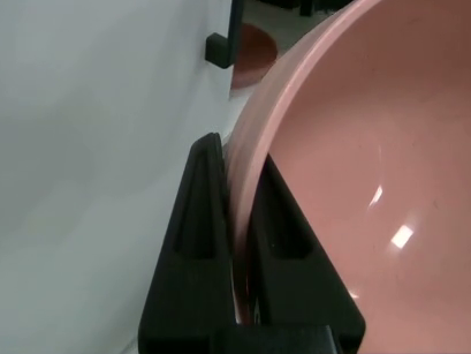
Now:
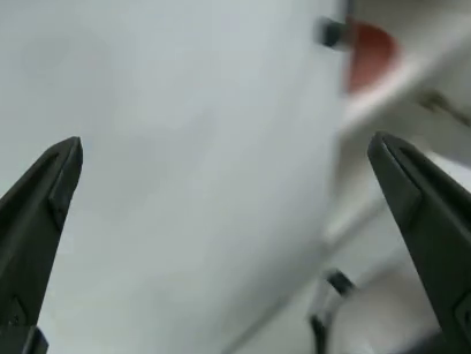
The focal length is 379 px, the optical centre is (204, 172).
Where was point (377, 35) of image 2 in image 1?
[261, 38]
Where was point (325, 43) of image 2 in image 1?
[209, 61]
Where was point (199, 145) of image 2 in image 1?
[68, 191]
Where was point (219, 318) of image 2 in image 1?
[102, 347]
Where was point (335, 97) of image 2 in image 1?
[221, 115]
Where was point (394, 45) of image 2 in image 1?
[275, 48]
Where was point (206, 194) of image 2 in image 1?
[80, 238]
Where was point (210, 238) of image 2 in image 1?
[87, 279]
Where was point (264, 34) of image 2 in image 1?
[145, 59]
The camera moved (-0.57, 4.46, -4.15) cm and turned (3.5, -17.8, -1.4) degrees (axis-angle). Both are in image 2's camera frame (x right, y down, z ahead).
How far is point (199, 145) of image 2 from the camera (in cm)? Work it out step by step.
Match in image 1: (68, 191)
Lens distortion: small
Corrected for the turn = (68, 191) rotated by (-3.5, 17.8, 1.4) degrees = (190, 211)
Disparity in y = 211 - 145 = 66 px
Pixels from centre = 211 - 172 = 39 px
Depth = (focal length * move down - pixels from centre * move ahead) / disparity = (379 * 4.46 - 39 * (-4.15)) / 66 = (1690.34 - (-161.85)) / 66 = 1852.19 / 66 = 28.1 cm
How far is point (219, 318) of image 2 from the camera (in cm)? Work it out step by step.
Match in image 1: (102, 347)
Lens distortion: small
Corrected for the turn = (102, 347) rotated by (-3.5, 17.8, 1.4) degrees = (216, 368)
Disparity in y = 368 - 318 = 50 px
Pixels from centre = 368 - 172 = 196 px
Depth = (focal length * move down - pixels from centre * move ahead) / disparity = (379 * 4.46 - 196 * (-4.15)) / 50 = (1690.34 - (-813.4)) / 50 = 2503.74 / 50 = 50.1 cm
